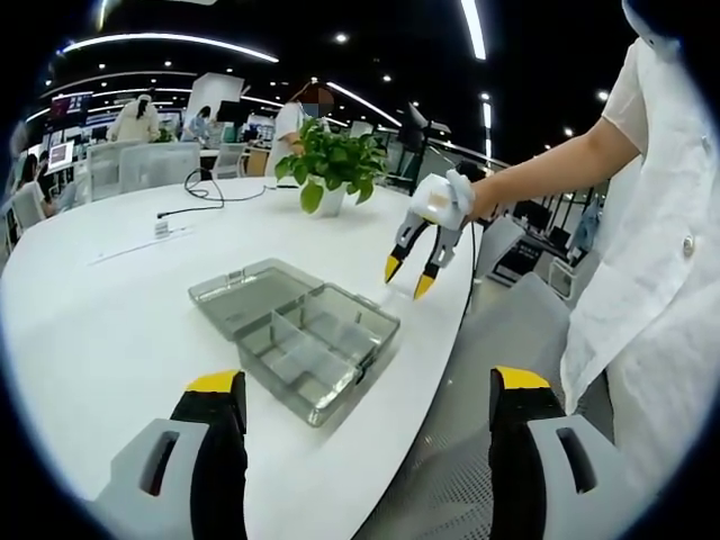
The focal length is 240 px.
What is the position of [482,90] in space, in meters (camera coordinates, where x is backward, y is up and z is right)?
(-2.896, 3.116, 2.042)

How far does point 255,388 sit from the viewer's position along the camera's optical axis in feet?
0.66

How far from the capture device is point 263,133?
4.28 m

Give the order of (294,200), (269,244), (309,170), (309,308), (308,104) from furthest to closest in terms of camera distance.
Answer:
1. (308,104)
2. (294,200)
3. (309,170)
4. (269,244)
5. (309,308)

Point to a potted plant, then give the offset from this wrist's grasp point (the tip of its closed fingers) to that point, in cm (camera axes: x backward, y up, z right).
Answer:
(326, 163), offset (-53.7, 37.1, -11.8)

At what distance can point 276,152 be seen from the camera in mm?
1485

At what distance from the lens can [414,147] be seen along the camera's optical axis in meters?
1.96

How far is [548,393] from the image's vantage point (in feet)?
0.22

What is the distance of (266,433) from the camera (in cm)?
16.2

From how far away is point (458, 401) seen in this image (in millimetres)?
235

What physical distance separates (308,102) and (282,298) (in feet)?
5.42

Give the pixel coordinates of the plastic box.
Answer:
[321,343]

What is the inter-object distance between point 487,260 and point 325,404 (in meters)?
1.17

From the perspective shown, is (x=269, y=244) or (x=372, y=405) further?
(x=269, y=244)

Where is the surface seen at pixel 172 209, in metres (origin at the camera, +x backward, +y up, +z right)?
(-0.528, 0.179, -0.584)

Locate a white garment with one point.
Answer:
(664, 259)

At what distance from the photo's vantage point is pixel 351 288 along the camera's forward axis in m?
0.42

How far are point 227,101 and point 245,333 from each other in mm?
4223

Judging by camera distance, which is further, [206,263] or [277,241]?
[277,241]

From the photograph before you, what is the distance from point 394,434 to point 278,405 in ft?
0.39
